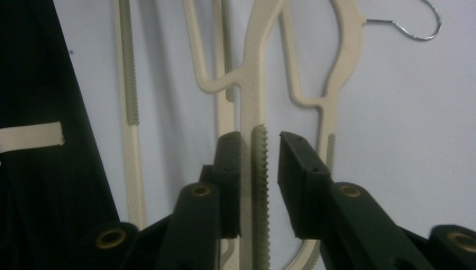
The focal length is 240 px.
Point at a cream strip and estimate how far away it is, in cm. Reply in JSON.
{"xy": [34, 135], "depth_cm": 16.4}
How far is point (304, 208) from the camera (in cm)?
7.1
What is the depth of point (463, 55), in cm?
21.9
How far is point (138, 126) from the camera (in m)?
0.172
